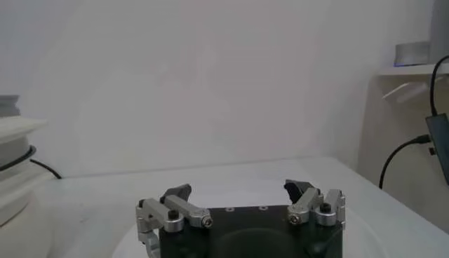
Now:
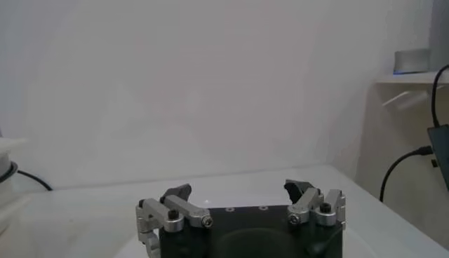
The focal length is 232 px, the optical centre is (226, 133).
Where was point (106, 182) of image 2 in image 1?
[113, 172]
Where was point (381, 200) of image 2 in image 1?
[381, 187]
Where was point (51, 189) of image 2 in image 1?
[61, 177]
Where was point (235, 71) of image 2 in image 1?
[239, 63]
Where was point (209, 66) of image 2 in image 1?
[214, 59]
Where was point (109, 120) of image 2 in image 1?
[117, 110]
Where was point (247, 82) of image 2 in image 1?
[251, 74]
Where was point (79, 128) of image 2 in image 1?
[87, 119]
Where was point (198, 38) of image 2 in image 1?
[204, 30]
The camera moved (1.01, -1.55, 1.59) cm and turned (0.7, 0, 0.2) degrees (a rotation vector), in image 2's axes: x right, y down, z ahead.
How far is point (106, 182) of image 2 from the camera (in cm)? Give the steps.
In image 1: (113, 172)
Lens distortion: small
Without the rotation = (113, 172) rotated by (-0.7, 0, -0.2) degrees = (113, 175)
Shift in x = 113 − 106 = 7 px, too small to triangulate
Depth by eye ≈ 59.3 cm
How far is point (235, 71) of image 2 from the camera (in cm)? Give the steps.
In image 1: (239, 63)
Lens distortion: small
Without the rotation = (239, 63) rotated by (-0.7, 0, -0.2) degrees = (239, 66)
Shift in y = 66 − 71 = -5 px, too small to triangulate
Depth by eye ≈ 53.8 cm
